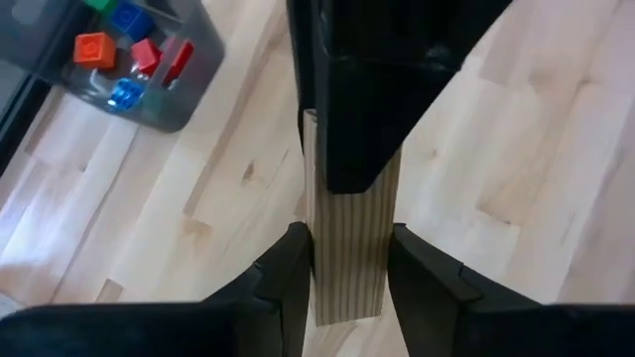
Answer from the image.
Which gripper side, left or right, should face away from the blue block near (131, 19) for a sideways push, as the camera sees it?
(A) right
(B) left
(A) right
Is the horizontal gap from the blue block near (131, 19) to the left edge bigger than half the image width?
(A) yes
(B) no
(B) no
